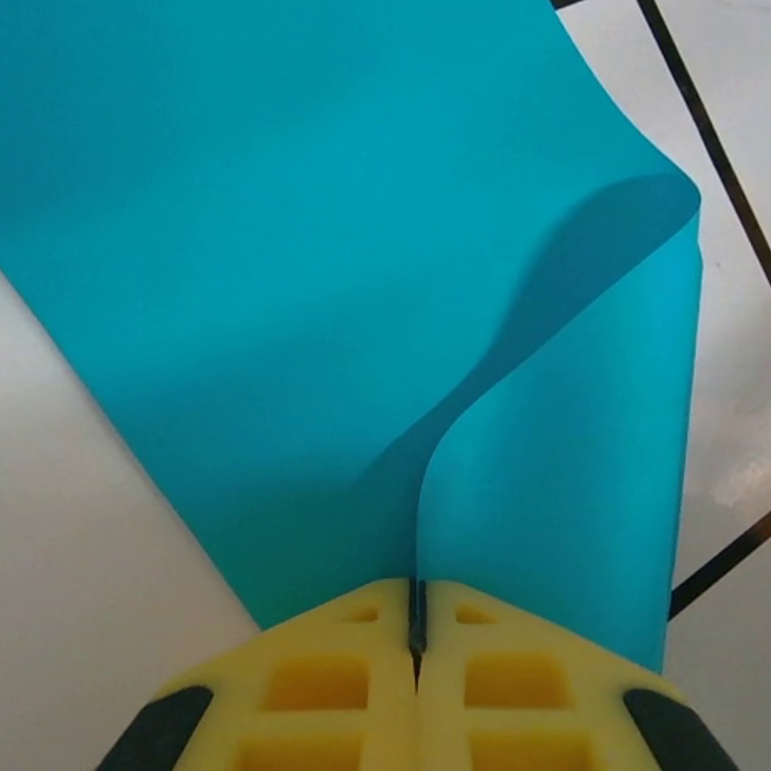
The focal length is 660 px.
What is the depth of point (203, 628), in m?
0.09
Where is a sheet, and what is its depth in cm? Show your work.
Pixel: (295, 270)
Edges: (39, 319), (698, 319)
Size in the image = 698 - 39 = 659 px
Real size ≈ 10.0 cm
Distance = focal length · real size / size in the image = 660 · 10.0 / 659 = 10.0 cm
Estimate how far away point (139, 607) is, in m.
0.09
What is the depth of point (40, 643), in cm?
8.1
